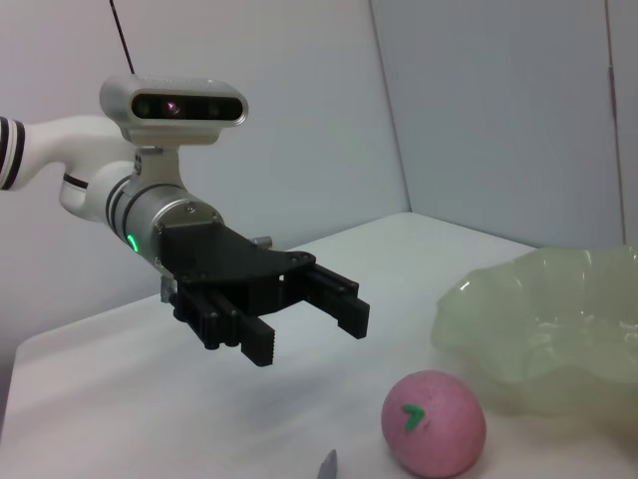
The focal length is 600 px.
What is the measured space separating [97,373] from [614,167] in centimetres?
56.7

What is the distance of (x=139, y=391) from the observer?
59.1 cm

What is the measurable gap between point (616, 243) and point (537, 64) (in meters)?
0.200

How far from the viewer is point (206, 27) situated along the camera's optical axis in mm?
828

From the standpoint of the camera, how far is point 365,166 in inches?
37.26

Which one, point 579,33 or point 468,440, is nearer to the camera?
point 468,440

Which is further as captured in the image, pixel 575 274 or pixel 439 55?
pixel 439 55

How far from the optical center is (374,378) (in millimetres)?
522

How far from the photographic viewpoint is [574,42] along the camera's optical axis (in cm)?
58.0

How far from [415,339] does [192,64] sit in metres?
0.503

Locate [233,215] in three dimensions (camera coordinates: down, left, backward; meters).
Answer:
(-0.039, 0.138, -0.906)

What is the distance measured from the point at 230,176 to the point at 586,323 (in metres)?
0.544

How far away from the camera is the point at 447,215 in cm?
88.5

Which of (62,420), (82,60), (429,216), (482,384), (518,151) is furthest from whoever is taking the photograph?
(429,216)

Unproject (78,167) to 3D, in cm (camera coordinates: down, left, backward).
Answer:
(-6.0, 20.3, -49.9)

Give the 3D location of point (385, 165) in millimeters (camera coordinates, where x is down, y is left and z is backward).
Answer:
(-120, -94, -955)

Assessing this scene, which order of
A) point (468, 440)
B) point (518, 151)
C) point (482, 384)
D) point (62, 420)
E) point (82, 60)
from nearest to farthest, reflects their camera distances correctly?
1. point (468, 440)
2. point (482, 384)
3. point (62, 420)
4. point (518, 151)
5. point (82, 60)

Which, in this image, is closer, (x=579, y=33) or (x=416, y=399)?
(x=416, y=399)

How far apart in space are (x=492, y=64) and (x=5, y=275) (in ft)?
2.218

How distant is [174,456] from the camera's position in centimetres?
47.7

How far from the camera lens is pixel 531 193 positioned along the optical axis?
70.2cm

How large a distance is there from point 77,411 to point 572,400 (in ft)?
1.450

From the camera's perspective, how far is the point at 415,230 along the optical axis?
0.890m
